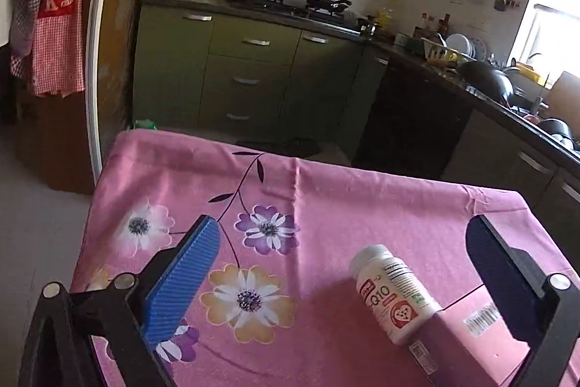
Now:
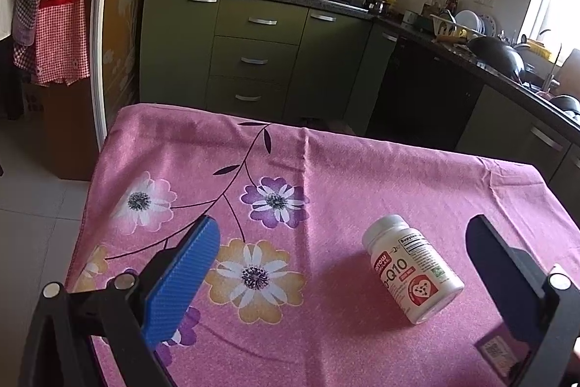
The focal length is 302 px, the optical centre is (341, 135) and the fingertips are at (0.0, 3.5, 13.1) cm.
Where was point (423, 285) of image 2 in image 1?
[404, 310]
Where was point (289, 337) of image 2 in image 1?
[281, 356]
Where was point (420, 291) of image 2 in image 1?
[401, 315]
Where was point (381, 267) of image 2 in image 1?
[366, 292]
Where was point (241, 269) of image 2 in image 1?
[236, 293]
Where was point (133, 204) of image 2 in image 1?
[133, 228]
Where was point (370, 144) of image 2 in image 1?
[358, 175]
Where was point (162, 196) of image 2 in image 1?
[160, 221]
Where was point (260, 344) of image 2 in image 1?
[254, 361]
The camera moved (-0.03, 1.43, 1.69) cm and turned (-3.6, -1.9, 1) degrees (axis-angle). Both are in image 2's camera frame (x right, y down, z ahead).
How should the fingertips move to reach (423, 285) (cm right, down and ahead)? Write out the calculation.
Same point in image 1: (404, 310)
Lens distortion: too large to triangulate
Depth ~ 17.7 cm
Right of the camera ~ 5.4 cm
Down from the camera ~ 9.9 cm
From the fingertips = (right, down, depth) - fingertips = (5.4, 9.9, 17.7) - (0.0, 3.5, 13.1) = (5.4, 6.4, 4.6) cm
Would closing now pinch that exact spot? no
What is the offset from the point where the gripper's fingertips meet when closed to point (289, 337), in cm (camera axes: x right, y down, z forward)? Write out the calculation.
Same point in image 1: (281, 356)
Lens distortion: too large to triangulate
Depth ~ 15.8 cm
Right of the camera ~ -3.3 cm
Down from the camera ~ 12.8 cm
From the fingertips = (right, down, depth) - fingertips = (-3.3, 12.8, 15.8) - (0.0, 3.5, 13.1) = (-3.3, 9.3, 2.7) cm
Would closing now pinch that exact spot? no
